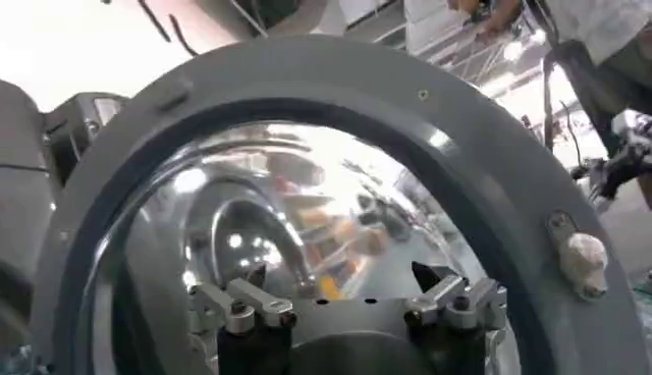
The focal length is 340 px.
[INFO] pixel <44, 190> z distance from camera: 432 millimetres
[INFO] pixel <0, 246> camera depth: 364 millimetres
[INFO] pixel <91, 128> range from camera: 549 millimetres
[INFO] closest between pixel <597, 111> and pixel <66, 134>: Pixel <66, 134>
[INFO] distance from pixel <44, 190> to pixel <597, 111>: 1402 millimetres
[INFO] distance to pixel <117, 100> minus distance to pixel <26, 159>: 163 millimetres
[INFO] line length pixel <26, 159> to pixel <91, 128>: 132 millimetres
[INFO] pixel <0, 246> ↔ pixel <66, 134> distance: 255 millimetres
